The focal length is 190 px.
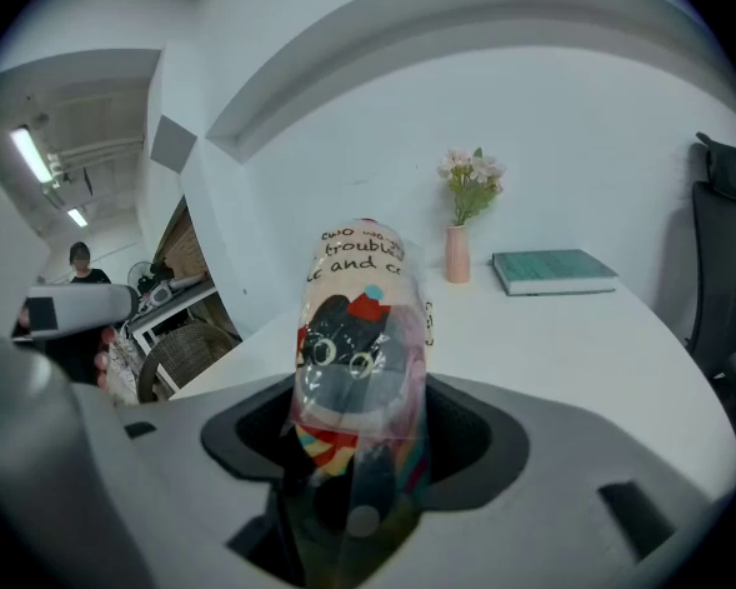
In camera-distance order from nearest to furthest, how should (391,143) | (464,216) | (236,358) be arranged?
1. (236,358)
2. (464,216)
3. (391,143)

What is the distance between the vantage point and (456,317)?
0.310 meters

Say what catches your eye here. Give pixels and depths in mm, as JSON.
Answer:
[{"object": "umbrella", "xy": [360, 367], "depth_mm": 72}]

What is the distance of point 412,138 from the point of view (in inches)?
15.28

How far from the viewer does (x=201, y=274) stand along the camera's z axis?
138.3cm

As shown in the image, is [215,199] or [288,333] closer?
[288,333]

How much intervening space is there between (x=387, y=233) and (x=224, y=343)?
116.0 cm

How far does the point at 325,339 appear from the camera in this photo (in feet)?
0.260

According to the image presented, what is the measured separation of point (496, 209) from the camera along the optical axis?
390mm

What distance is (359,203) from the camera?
53.9 cm

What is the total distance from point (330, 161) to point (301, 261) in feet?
1.374

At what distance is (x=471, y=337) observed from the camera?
0.854 ft

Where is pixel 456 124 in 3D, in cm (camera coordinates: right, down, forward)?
(22.1, -40.4, 33.0)

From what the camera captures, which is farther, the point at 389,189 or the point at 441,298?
the point at 389,189

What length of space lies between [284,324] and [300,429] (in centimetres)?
37.7

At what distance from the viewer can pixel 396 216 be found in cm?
51.3

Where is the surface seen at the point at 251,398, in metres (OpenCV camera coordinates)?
(-0.048, 0.044, 0.066)

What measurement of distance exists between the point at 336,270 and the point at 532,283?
0.379 m
